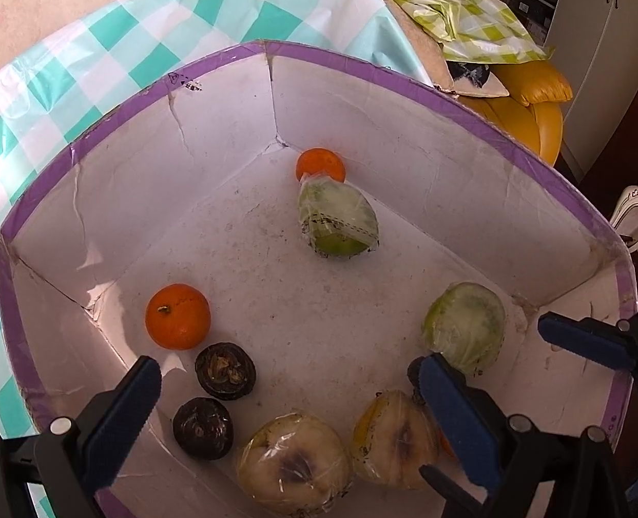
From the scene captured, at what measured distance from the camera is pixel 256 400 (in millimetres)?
187

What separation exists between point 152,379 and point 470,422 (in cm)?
10.3

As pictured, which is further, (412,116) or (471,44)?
(471,44)

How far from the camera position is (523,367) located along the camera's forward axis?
0.19 metres

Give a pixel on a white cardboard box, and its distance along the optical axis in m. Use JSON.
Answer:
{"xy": [395, 86], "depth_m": 0.180}

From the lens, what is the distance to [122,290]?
0.708 feet

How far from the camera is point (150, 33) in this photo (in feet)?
0.92

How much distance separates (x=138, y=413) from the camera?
0.08 m

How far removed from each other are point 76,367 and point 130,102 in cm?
16.8

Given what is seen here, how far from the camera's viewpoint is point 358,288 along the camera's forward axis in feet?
0.75

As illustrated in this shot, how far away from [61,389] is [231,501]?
0.378 ft

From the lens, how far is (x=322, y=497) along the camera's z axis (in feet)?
0.43

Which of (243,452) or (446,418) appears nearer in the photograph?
(446,418)

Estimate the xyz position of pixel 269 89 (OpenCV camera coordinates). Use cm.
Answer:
(-3.9, -14.4, 23.9)

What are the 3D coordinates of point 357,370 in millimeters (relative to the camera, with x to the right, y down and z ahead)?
(26, 74, 200)

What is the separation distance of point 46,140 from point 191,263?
291 mm

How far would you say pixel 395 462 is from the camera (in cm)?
14.2

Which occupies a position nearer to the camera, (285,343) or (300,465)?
(300,465)
